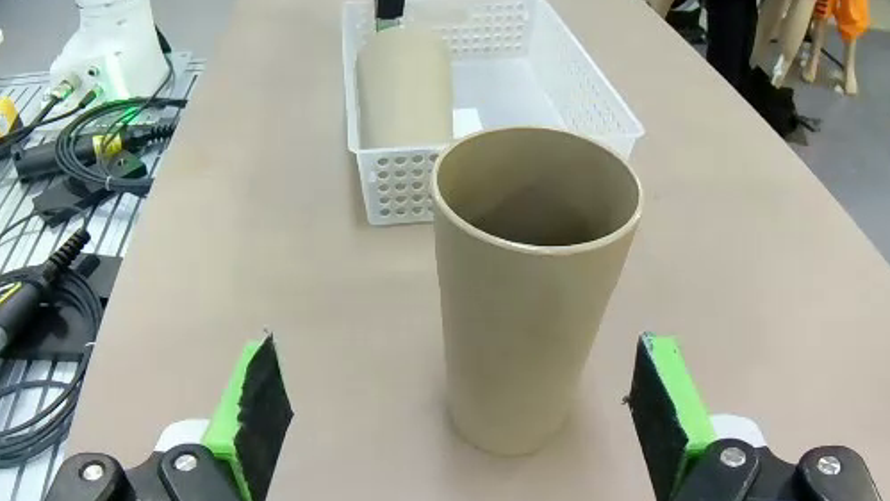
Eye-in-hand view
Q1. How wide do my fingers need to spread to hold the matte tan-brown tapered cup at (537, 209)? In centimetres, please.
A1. about 7.2 centimetres

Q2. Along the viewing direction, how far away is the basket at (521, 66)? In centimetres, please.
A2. about 70.5 centimetres

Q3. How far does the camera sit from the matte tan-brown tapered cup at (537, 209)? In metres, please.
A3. about 0.323 metres

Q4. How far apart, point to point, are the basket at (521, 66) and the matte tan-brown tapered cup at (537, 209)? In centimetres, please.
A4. about 40.6 centimetres

